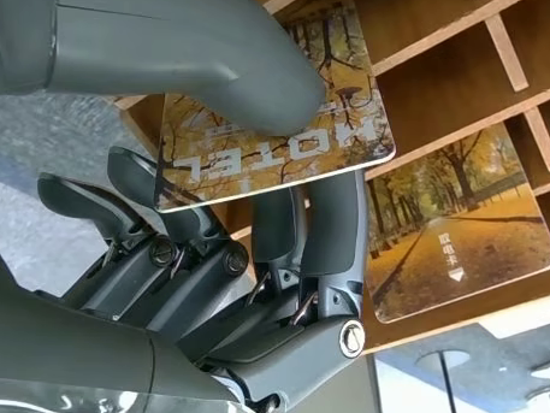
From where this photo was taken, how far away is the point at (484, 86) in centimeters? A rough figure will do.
14 centimeters
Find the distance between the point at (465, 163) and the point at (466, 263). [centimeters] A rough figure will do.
3 centimeters
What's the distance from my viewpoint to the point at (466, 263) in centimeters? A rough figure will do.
14 centimeters
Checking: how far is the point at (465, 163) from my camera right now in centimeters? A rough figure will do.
15 centimeters
